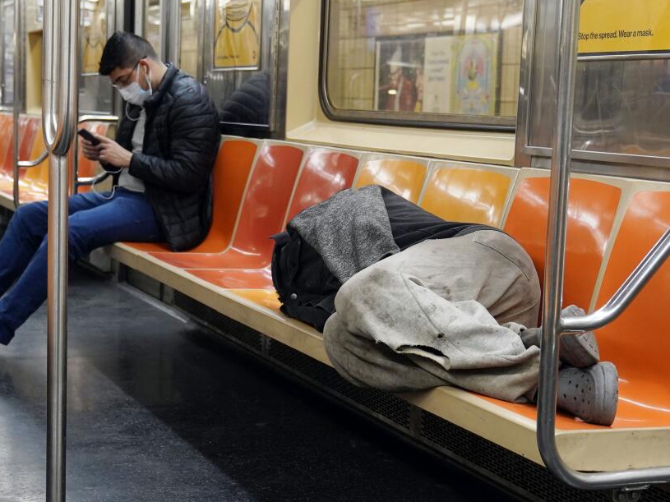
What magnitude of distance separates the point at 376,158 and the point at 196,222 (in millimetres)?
1176

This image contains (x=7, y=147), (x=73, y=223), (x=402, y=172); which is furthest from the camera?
(x=7, y=147)

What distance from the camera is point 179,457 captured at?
3.38 metres

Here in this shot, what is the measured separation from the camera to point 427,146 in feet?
13.4

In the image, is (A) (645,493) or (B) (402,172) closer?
(A) (645,493)

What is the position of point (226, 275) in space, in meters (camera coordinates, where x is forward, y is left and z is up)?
(4.17, 0.41, -0.09)

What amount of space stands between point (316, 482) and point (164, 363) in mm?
1612

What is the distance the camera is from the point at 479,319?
2490 millimetres

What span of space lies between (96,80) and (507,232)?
15.8ft

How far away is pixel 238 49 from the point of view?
5459mm

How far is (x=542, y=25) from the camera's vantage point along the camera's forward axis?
3.33m

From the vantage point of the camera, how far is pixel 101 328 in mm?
5335

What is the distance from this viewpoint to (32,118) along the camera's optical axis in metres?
8.91

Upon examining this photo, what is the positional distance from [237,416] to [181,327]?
1.63m

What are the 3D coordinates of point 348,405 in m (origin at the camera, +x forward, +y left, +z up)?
(3.99, -0.05, -0.57)

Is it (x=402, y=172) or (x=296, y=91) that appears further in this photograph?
(x=296, y=91)

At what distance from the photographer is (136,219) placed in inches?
190

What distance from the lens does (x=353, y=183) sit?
4074 millimetres

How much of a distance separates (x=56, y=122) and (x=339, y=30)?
8.16 ft

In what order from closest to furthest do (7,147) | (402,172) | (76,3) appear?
(76,3)
(402,172)
(7,147)

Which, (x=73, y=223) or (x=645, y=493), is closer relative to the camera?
(x=645, y=493)

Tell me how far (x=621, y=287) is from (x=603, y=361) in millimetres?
393

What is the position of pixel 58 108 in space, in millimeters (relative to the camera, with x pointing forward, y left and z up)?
(2573, 649, 336)
